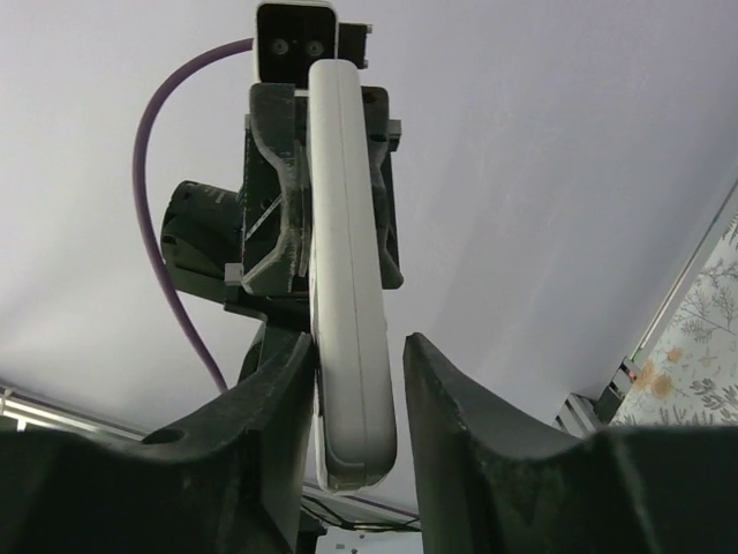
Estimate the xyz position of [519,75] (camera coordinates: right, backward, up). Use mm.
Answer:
(181, -605, 243)

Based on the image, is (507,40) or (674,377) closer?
(674,377)

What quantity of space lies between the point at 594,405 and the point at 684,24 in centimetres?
50.1

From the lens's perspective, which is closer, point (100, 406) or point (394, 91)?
point (394, 91)

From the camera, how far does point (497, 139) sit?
0.629m

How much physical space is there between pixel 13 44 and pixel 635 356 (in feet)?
2.899

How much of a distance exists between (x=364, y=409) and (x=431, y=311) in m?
0.601

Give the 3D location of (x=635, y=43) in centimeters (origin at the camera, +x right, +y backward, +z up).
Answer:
(31.5, -59.0, 27.6)

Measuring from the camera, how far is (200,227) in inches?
11.92

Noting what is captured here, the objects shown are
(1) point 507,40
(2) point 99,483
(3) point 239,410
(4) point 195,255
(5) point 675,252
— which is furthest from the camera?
(5) point 675,252

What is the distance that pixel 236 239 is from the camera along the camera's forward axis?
0.306 metres

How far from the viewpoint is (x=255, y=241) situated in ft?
0.718

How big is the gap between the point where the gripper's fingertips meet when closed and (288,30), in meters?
0.186

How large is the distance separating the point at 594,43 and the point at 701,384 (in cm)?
40.3

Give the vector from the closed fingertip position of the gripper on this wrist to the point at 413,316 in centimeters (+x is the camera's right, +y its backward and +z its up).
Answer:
(6.5, -56.1, -3.7)

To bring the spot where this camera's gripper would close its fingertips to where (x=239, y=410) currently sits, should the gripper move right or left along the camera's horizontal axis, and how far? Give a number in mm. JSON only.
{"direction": "left", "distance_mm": 20}

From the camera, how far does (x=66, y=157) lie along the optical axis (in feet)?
2.132

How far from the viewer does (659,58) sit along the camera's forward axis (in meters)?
0.594

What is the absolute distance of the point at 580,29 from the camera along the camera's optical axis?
1.925ft

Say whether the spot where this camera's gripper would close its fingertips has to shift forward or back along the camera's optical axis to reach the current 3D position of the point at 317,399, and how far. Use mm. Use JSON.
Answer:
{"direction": "back", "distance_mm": 23}

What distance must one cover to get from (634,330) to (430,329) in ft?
0.926

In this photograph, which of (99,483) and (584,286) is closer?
(99,483)

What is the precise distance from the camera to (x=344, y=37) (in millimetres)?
267

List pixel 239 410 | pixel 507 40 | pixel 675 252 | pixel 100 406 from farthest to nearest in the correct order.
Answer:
1. pixel 100 406
2. pixel 675 252
3. pixel 507 40
4. pixel 239 410

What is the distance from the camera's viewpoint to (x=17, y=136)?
2.109 ft

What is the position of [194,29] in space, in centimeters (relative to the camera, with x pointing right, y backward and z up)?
(-21.0, -59.5, 29.6)

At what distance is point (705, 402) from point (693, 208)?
275 millimetres
